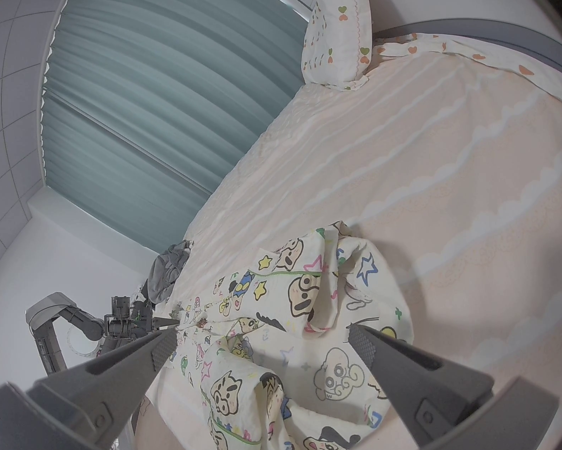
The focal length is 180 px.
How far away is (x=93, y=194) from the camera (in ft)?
5.543

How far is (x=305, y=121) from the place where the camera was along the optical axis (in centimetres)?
53.0

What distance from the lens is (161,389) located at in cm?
31.9

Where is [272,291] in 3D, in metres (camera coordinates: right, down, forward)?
(-0.008, 0.066, 0.176)

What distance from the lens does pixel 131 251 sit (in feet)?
7.219

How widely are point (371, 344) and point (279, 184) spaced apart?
387 millimetres

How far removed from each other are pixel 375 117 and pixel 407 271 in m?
0.269

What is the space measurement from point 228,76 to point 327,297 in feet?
5.197

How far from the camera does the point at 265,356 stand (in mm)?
180

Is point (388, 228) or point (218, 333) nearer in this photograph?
point (388, 228)

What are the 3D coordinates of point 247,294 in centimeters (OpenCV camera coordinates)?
(-4.0, 8.5, 21.3)

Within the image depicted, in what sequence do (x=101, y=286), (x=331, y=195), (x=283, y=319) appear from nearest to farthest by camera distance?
(x=283, y=319)
(x=331, y=195)
(x=101, y=286)

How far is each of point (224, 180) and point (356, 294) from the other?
1333 mm

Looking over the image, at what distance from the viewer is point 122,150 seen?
1.394 metres

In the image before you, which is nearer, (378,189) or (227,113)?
(378,189)

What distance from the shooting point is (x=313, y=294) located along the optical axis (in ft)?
0.479

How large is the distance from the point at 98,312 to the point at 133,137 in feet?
7.736

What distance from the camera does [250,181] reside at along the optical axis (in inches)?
25.39

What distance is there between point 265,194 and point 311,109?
345mm

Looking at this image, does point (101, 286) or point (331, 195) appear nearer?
point (331, 195)

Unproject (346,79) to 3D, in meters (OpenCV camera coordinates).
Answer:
(0.182, -0.383, 0.409)

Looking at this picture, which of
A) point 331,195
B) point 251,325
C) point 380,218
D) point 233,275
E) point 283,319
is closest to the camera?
point 283,319

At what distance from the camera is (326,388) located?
0.115 meters
